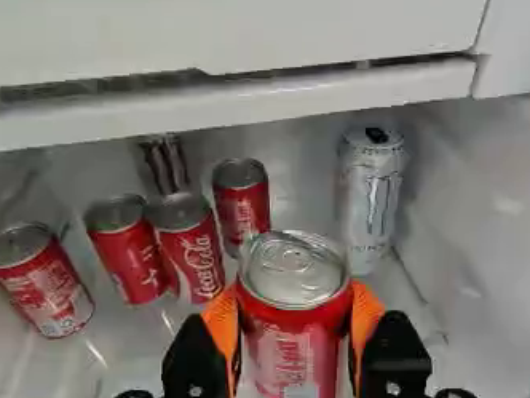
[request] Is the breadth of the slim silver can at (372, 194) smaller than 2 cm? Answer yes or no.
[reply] no
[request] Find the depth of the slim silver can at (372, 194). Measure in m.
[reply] 0.339 m
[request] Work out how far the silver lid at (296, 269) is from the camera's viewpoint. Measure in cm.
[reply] 17.5 cm
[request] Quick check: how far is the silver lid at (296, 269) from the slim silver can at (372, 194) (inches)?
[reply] 7.3 in
